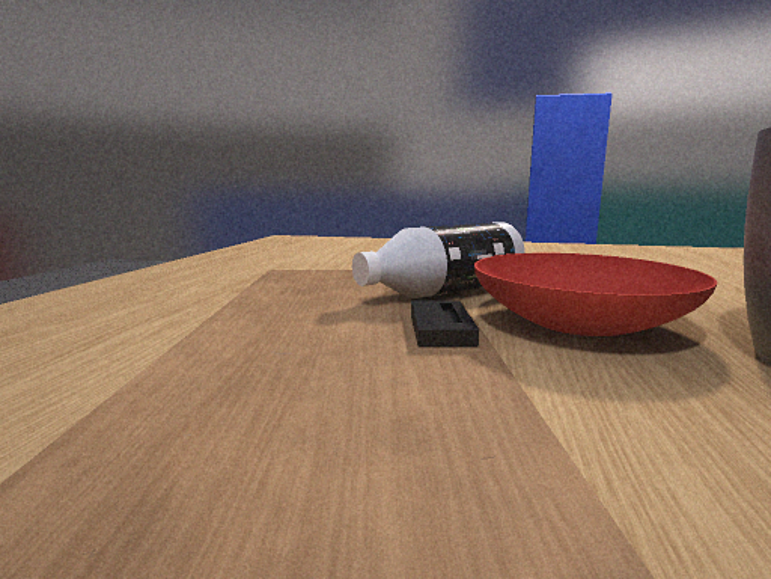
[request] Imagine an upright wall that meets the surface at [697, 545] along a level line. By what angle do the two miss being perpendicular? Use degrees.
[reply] 0 deg.
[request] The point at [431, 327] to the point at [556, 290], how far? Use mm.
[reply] 84 mm.
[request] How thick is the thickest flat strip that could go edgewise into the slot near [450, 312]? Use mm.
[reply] 10 mm.
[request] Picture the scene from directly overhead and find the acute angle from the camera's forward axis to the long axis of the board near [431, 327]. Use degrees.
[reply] 1 deg.
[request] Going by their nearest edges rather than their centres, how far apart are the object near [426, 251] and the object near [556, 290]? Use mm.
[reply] 17 mm.
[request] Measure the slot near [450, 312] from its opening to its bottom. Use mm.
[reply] 5 mm.
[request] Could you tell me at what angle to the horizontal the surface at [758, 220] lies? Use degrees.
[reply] 86 deg.
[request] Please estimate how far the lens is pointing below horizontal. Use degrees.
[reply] 13 deg.
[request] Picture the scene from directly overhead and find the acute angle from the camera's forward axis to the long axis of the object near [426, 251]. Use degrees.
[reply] 56 deg.
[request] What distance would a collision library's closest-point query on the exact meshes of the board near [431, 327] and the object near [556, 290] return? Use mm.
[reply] 22 mm.
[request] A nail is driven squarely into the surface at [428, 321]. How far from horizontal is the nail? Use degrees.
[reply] 89 deg.
